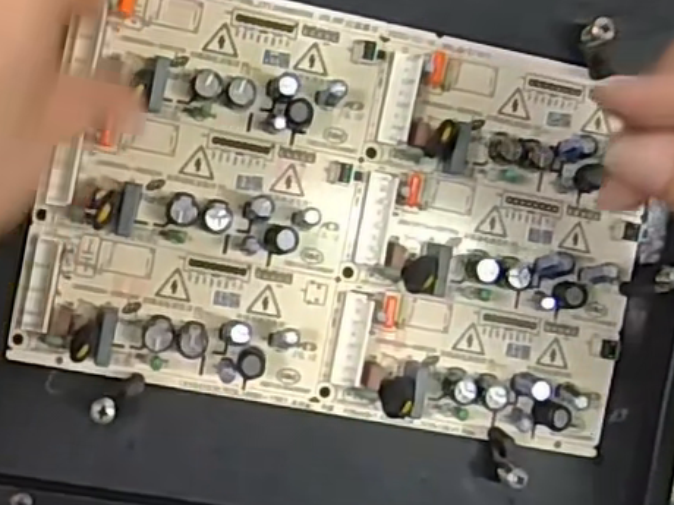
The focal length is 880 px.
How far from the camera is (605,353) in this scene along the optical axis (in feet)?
1.06

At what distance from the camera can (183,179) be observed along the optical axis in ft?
0.96

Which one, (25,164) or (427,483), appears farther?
(427,483)

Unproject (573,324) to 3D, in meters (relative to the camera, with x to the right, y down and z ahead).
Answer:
(0.084, 0.025, 0.323)

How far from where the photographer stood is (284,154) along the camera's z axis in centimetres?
30.0

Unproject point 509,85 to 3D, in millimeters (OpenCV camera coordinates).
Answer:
(60, -59, 312)

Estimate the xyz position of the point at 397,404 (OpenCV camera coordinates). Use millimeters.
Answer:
(20, 51, 299)

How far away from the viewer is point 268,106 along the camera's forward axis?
298 mm

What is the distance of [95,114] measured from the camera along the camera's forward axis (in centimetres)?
22.8

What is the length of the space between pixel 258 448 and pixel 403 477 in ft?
0.17

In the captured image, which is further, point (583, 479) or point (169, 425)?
point (583, 479)

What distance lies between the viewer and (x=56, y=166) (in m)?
0.28

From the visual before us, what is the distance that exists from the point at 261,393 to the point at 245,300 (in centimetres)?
3.3

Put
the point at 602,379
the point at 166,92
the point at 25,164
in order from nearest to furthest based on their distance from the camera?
the point at 25,164 → the point at 166,92 → the point at 602,379

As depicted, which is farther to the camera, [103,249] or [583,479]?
[583,479]

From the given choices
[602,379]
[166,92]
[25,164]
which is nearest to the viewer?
[25,164]

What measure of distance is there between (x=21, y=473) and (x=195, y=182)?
0.11 meters

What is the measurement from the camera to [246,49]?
11.60 inches

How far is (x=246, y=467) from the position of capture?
30.4 cm

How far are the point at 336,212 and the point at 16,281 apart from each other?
0.362 feet

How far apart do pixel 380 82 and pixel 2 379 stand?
0.16 metres

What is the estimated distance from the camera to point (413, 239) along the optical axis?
0.31 metres

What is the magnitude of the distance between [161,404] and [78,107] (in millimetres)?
119
